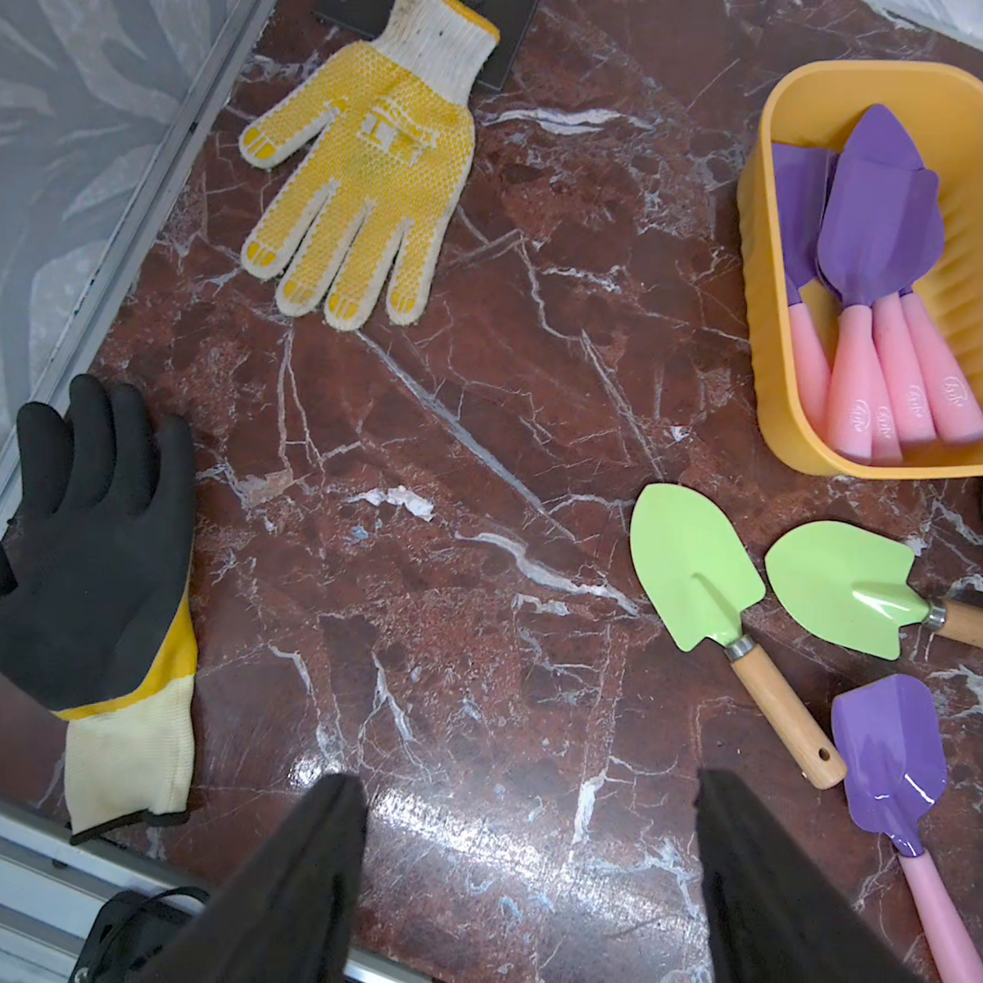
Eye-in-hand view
**Question:** From the camera's perspective on the wrist, up or down to point at the yellow dotted glove?
**Answer:** Up

**Question:** How far off is the matt plastic yellow tub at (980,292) from the fingertips in each gripper direction?
**Answer:** 29.8cm right, then 3.3cm up, then 31.5cm forward

**Question:** The purple shovel at (882,718) within 80cm of the fingers' ends? Yes or no?
**Answer:** Yes

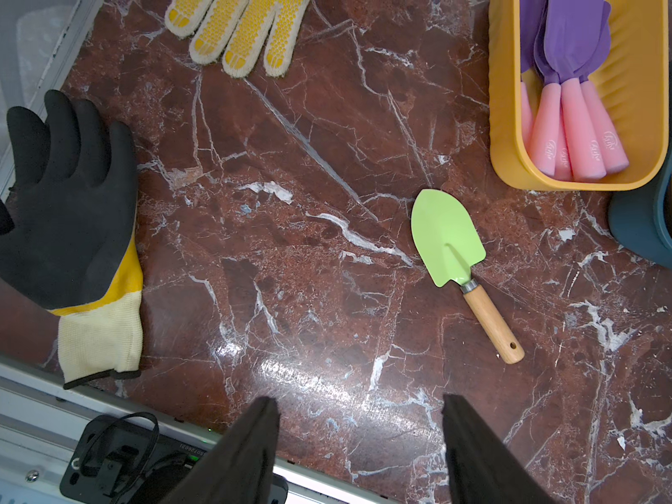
**Question:** From the camera's perspective on the wrist, up or down to point at the matt plastic yellow tub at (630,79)?
**Answer:** Up

**Question:** How far off is the yellow dotted glove from the fingertips in each gripper direction?
**Answer:** 10.2cm left, then 15.7cm up, then 29.5cm forward

**Question:** The light green shovel at (445,235) within 10cm of the fingers' ends? Yes or no?
**Answer:** No

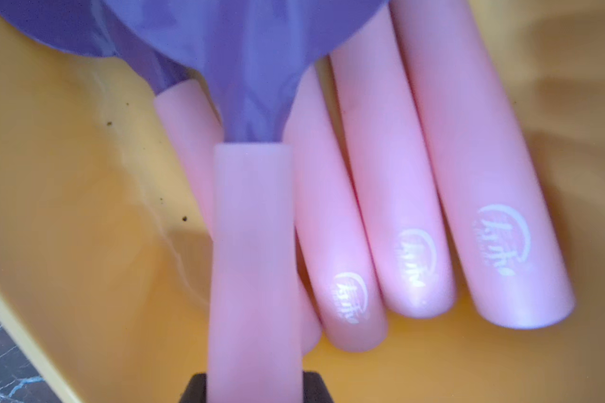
**Question:** From the camera's perspective on the wrist, up or down to point at the matt plastic yellow tub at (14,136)?
**Answer:** Up

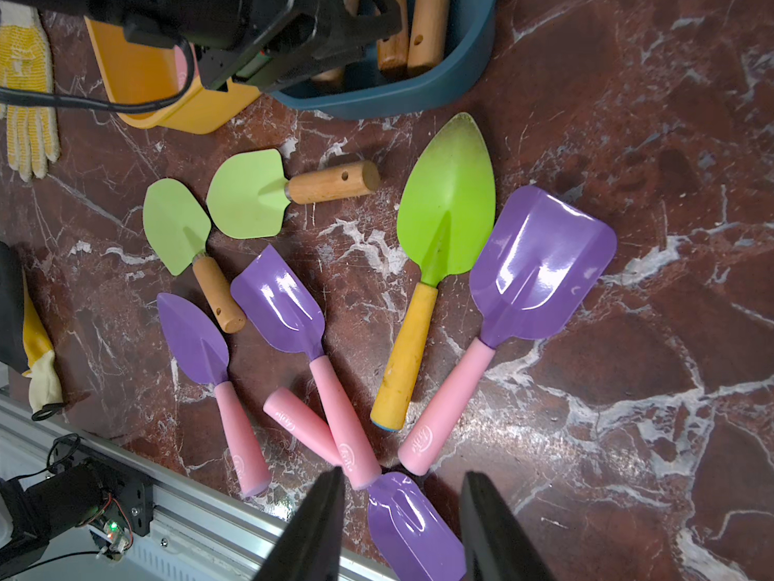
**Question:** From the camera's perspective on the wrist, up or down to point at the yellow-orange rounded plastic tub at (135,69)?
**Answer:** Up

